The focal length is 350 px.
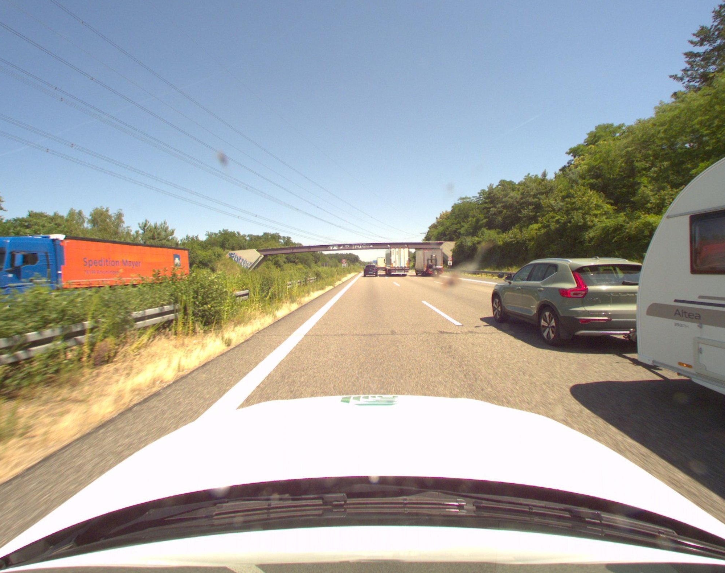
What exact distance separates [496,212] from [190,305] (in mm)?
60561

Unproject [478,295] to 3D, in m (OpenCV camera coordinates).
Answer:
(5.55, 0.41, 16.85)

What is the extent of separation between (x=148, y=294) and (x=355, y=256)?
56.5m

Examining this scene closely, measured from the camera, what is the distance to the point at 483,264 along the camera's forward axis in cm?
5243

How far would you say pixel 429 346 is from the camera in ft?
21.7

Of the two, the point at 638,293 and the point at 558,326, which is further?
the point at 558,326

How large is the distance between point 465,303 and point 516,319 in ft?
18.2

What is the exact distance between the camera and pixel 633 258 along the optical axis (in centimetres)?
522

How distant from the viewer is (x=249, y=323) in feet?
30.8

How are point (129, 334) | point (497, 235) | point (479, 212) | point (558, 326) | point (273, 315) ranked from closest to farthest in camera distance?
point (129, 334) < point (558, 326) < point (273, 315) < point (497, 235) < point (479, 212)

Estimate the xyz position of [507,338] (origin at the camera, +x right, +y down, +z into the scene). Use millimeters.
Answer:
(2948, 1018, 7179)

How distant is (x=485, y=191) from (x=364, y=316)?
58.3 m

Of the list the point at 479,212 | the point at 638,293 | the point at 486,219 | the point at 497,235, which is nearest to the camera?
the point at 638,293

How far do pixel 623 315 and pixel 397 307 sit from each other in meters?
8.10

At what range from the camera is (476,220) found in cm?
6406

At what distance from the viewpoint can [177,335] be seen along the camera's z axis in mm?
6645

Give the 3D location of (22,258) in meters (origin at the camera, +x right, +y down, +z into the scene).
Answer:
(-18.26, -1.52, 19.01)

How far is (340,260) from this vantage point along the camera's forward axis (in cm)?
6286

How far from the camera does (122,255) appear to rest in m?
23.6

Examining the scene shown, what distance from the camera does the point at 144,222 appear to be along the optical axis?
156 ft

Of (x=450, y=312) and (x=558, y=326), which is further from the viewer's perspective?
(x=450, y=312)

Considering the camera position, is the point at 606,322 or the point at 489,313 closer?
the point at 606,322

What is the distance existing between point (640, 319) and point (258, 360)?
5654 mm
